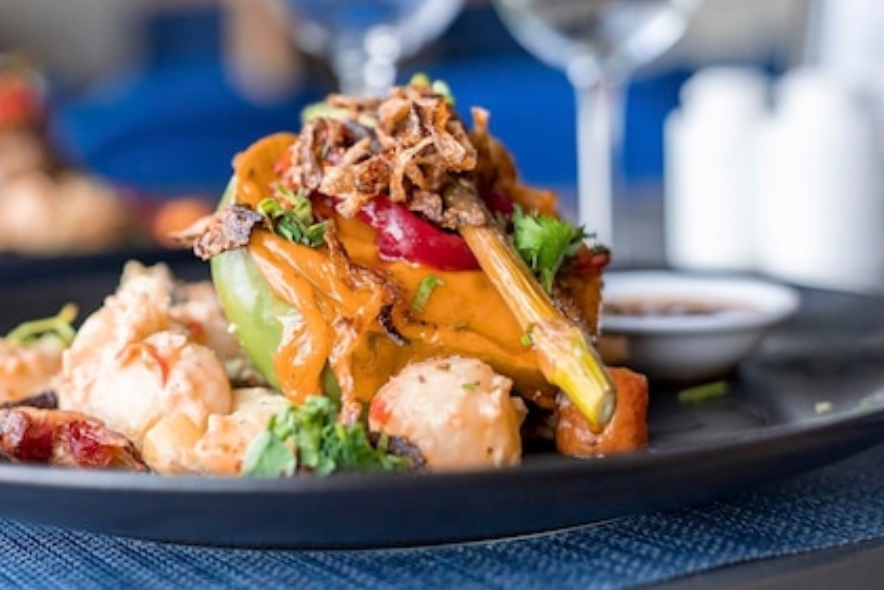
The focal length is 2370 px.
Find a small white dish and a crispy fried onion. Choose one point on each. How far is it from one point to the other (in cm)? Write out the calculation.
Small white dish: pixel (687, 321), depth ≈ 65.0 cm
Crispy fried onion: pixel (396, 154), depth ≈ 59.8 cm
Gap across the image ≈ 9.3 cm
Depth gap = 65.0 - 59.8 = 5.2 cm
Distance = sqrt(gap across the image^2 + depth gap^2) = sqrt(9.3^2 + 5.2^2) = 10.7 cm
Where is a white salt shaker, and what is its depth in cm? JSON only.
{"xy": [821, 186], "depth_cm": 83.2}
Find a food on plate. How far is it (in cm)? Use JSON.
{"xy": [333, 319], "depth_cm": 58.2}
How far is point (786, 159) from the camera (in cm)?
83.8
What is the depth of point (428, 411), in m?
0.547
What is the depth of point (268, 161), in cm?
62.4
